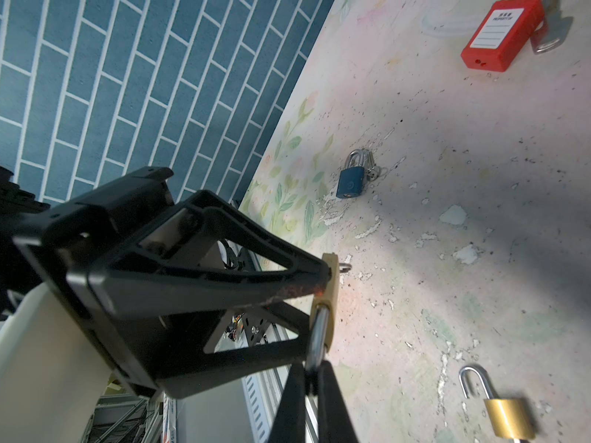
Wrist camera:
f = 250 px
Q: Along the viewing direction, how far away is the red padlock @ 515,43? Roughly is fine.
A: 20 centimetres
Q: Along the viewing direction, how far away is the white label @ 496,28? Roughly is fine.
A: 21 centimetres
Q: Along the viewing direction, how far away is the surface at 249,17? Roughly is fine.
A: 55 centimetres
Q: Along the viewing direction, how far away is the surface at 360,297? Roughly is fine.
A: 27 centimetres
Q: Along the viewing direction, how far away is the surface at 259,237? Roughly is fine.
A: 12 centimetres
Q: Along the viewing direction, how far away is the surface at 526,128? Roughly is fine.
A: 19 centimetres
